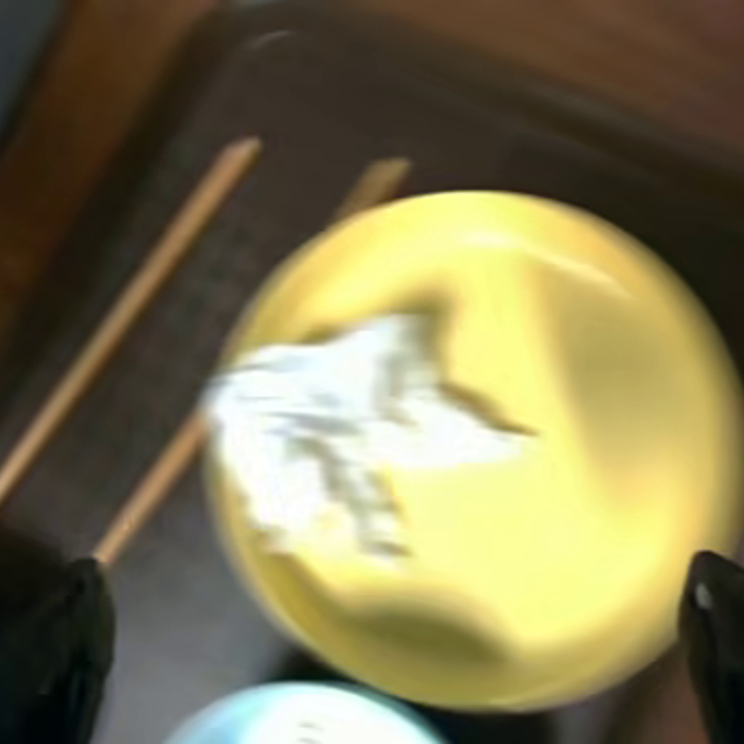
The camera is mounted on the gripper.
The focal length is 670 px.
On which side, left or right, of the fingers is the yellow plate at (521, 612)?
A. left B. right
B
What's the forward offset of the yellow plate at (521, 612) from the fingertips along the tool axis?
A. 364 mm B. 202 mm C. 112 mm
C
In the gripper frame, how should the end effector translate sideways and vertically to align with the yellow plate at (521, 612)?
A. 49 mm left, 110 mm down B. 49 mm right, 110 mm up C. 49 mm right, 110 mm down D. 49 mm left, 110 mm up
C
